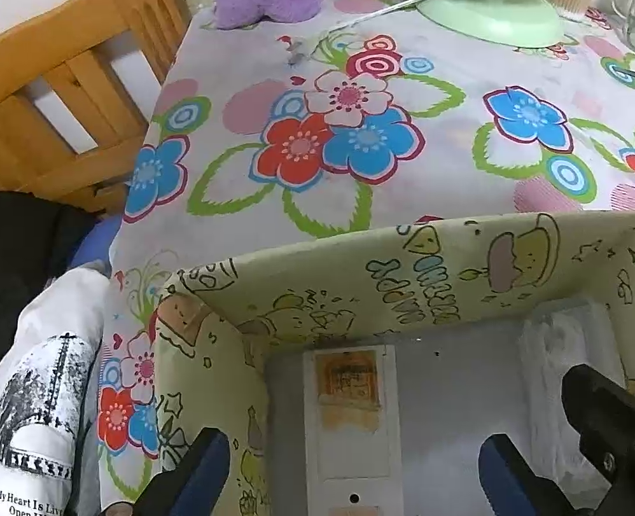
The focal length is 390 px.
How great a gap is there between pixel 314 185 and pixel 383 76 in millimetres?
134

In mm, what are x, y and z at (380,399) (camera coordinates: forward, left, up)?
(164, -28, -63)

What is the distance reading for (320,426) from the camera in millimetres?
164

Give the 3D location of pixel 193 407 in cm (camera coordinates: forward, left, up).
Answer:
(12.0, 4.3, -4.8)

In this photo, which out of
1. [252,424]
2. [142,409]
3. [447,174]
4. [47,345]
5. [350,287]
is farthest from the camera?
[47,345]

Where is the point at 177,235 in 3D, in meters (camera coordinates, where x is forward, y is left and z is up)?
(0.261, 0.097, 0.018)

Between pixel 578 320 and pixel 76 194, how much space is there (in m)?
0.83

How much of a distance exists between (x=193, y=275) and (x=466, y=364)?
5.60 inches

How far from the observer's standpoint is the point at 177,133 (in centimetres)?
31.3

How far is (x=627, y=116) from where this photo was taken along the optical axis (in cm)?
27.2

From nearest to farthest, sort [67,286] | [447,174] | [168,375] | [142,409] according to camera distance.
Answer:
[168,375], [142,409], [447,174], [67,286]

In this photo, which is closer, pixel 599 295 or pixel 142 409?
pixel 599 295

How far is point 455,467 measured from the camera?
0.539ft

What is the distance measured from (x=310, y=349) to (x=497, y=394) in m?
0.10

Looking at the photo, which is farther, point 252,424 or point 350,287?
point 252,424

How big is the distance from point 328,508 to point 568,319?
5.58 inches

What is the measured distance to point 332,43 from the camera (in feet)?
1.14

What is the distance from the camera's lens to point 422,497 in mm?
160

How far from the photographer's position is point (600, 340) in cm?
14.2

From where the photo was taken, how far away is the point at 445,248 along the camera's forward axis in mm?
128

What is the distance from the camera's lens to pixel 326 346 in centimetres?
18.5

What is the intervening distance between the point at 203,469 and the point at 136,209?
241 mm
